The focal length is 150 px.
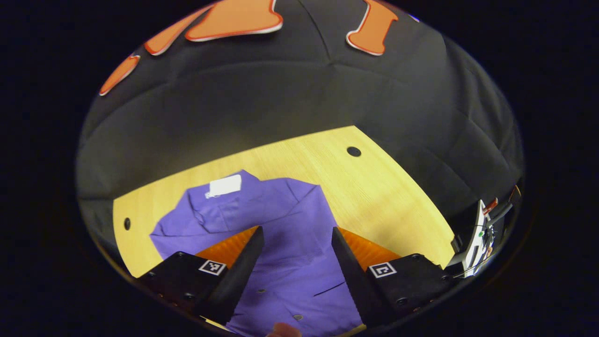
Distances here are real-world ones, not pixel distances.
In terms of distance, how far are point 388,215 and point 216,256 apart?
41.2 cm

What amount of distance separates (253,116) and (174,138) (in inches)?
8.21

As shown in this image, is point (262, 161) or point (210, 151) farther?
point (262, 161)

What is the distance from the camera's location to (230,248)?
9.6 centimetres

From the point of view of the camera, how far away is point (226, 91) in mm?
234

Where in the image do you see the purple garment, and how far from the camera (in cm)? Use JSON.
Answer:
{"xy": [281, 224], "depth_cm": 30.4}

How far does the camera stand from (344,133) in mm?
602

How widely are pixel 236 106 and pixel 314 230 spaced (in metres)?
0.348

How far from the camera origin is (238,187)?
36.0cm

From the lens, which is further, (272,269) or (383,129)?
(383,129)

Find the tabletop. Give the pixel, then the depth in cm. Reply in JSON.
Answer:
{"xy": [384, 196], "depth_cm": 38.9}

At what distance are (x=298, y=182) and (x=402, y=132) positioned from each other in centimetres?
52.6

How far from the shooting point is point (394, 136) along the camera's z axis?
0.563 meters

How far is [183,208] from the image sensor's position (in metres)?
0.297

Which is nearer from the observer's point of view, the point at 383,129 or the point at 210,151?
the point at 210,151

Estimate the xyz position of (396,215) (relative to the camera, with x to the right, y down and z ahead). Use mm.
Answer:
(276, 142, 343)

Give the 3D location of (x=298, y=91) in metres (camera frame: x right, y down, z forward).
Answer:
(0.000, -0.222, 0.319)

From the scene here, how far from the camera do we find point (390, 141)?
1.945ft

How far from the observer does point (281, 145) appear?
0.509 metres
